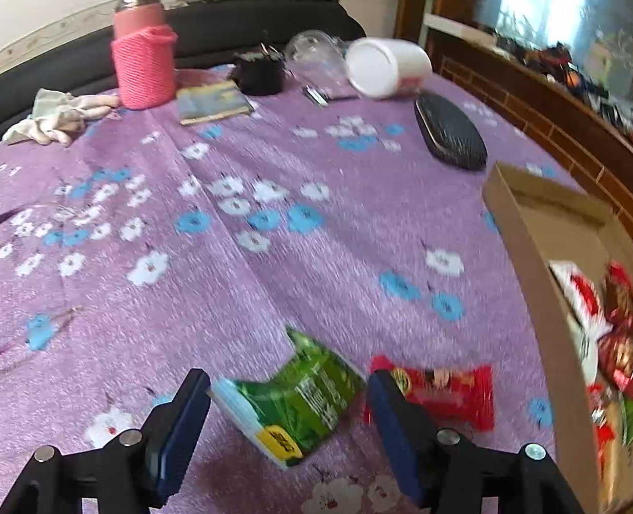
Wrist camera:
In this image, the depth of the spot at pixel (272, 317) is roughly 15.8 centimeters.
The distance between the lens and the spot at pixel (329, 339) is 15.6 centimeters.
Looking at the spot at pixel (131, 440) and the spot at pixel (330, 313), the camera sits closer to the spot at pixel (131, 440).
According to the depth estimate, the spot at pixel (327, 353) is 11.9 centimeters from the camera.
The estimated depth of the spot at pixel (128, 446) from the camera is 6.0 centimeters.
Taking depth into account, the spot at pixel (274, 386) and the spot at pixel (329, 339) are 5.1 centimeters apart.
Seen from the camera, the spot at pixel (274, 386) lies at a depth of 11.1 centimeters.
